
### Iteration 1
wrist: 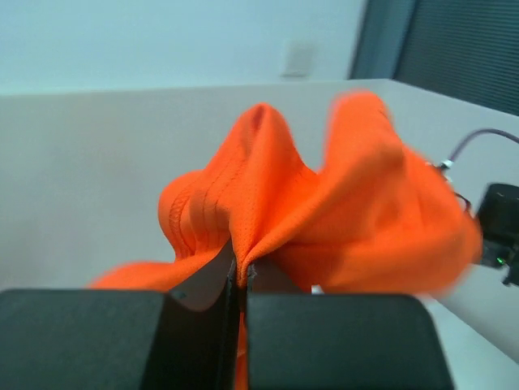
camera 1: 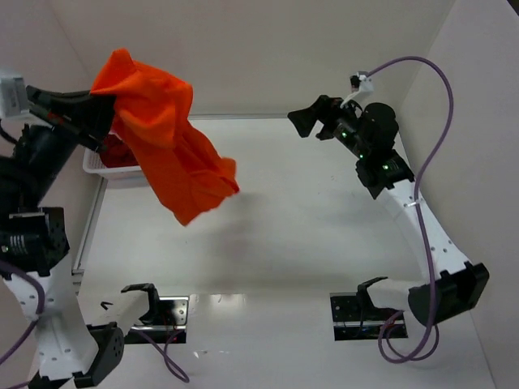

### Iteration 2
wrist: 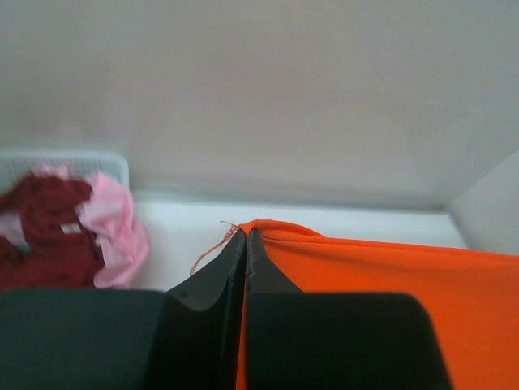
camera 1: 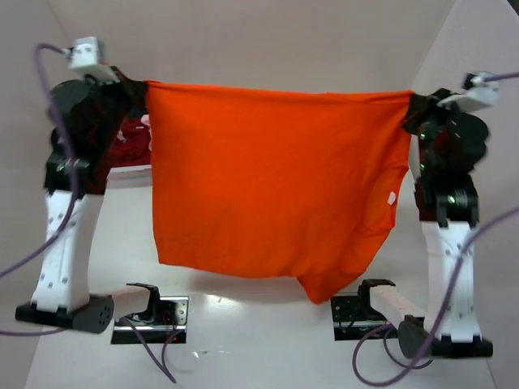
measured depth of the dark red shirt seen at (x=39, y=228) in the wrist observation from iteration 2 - 0.488 m
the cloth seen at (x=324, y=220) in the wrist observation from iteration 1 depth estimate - 0.124 m
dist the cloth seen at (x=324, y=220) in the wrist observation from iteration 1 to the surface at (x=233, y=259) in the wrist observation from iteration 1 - 0.041 m
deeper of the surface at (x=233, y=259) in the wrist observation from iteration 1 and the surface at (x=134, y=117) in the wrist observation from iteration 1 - the surface at (x=134, y=117) in the wrist observation from iteration 1
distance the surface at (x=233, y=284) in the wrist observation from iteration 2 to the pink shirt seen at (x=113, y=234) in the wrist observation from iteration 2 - 0.459 m
